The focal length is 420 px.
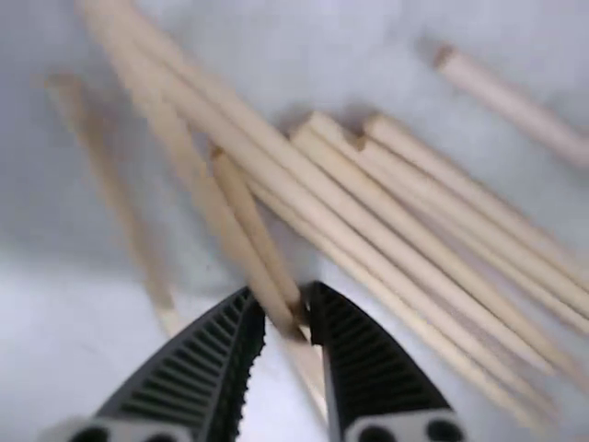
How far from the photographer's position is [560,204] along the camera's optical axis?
0.105m

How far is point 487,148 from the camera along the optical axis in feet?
0.316

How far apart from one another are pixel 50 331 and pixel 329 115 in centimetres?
11.5

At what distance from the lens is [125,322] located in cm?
13.5

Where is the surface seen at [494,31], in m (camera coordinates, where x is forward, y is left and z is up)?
(0.080, -0.040, 0.035)

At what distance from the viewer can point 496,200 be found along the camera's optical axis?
0.103 metres

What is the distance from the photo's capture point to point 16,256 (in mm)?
118

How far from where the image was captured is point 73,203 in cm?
10.6

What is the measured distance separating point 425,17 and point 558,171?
51 mm

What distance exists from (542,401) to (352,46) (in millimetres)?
151

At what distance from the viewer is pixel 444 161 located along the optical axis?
0.098m

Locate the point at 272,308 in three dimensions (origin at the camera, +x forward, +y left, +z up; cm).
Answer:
(11.5, 0.3, -2.5)

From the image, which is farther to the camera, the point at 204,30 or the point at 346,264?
the point at 346,264

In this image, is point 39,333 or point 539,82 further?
point 39,333

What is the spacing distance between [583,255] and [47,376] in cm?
18.0

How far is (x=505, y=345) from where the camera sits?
135 mm

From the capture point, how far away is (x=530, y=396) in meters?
0.154

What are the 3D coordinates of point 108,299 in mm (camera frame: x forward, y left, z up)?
(128, 54, -26)

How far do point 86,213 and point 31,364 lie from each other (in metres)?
0.079

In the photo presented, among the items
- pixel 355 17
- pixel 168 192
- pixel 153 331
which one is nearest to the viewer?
pixel 355 17

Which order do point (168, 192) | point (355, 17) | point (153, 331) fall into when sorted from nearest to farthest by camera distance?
point (355, 17) → point (168, 192) → point (153, 331)

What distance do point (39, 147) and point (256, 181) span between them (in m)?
0.050

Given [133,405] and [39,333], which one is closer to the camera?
[133,405]
